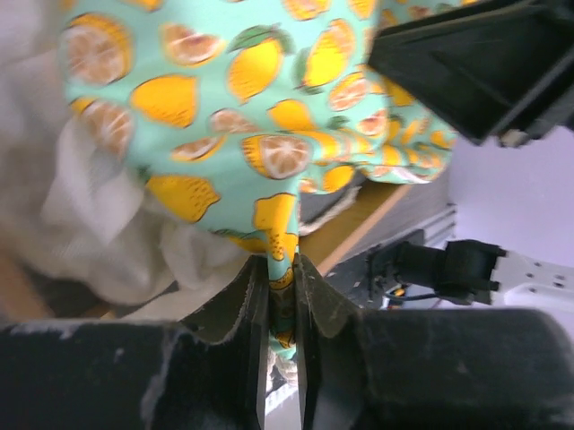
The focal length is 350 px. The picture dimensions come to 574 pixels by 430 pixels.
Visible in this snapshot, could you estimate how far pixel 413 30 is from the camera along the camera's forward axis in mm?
175

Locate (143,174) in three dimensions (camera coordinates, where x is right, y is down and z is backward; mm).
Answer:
(-49, -14, -119)

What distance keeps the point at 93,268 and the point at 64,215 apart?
2.8 centimetres

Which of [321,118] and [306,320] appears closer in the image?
[306,320]

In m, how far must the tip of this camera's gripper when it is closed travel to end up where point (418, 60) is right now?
0.126

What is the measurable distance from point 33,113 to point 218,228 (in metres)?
0.072

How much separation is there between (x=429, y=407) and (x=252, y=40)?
112 millimetres

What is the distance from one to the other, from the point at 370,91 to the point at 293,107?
0.147ft

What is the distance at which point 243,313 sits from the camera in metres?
0.081

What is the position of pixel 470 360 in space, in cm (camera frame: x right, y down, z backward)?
(1.7, 1.3, -3.2)

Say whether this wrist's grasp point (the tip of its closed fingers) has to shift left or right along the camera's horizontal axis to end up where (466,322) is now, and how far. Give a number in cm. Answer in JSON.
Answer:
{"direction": "right", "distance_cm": 2.1}

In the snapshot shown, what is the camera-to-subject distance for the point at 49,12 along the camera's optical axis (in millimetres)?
103

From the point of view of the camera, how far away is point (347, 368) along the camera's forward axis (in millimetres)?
39

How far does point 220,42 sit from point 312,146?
0.147 feet

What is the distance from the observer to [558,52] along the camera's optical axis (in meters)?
0.155

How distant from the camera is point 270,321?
120 mm

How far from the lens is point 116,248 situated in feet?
0.451

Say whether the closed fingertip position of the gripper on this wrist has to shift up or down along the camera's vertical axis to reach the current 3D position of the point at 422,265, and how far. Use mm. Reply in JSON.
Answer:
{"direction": "down", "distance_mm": 54}

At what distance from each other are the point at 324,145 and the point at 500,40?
0.106 metres

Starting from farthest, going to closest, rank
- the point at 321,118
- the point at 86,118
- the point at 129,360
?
1. the point at 321,118
2. the point at 86,118
3. the point at 129,360

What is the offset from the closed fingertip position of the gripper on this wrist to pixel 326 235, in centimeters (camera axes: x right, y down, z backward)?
(3.0, -0.6, -9.4)

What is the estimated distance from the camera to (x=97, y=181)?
119mm

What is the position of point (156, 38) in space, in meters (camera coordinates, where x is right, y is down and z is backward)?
(-0.038, -0.051, -0.101)

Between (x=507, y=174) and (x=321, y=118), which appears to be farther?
(x=507, y=174)

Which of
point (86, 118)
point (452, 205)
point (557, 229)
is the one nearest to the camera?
point (86, 118)

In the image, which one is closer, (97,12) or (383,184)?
(97,12)

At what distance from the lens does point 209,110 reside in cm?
11.5
